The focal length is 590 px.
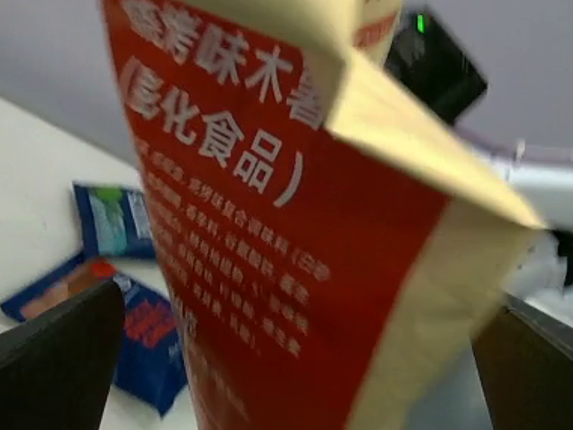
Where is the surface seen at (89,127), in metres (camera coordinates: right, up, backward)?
(-0.301, 0.134, -0.911)

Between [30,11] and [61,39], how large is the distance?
0.176 ft

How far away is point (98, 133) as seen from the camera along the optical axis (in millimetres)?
907

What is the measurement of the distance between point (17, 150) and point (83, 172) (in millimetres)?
86

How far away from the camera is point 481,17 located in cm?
69.6

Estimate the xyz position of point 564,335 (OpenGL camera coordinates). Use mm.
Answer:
(50, -22, -103)

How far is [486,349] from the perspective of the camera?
134 mm

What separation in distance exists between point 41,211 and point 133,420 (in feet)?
0.94

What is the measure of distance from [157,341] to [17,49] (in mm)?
537

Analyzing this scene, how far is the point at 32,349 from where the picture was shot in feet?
0.32

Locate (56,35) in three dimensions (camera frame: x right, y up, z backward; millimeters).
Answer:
(-326, 255, -843)

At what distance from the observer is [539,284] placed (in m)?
0.55

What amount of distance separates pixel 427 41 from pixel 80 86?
0.66 m

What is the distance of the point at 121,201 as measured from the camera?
72.4 cm

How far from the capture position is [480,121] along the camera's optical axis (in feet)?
2.52

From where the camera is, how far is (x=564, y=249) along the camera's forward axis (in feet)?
1.74

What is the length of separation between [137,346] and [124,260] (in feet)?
0.48

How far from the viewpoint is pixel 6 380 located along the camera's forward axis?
90 millimetres
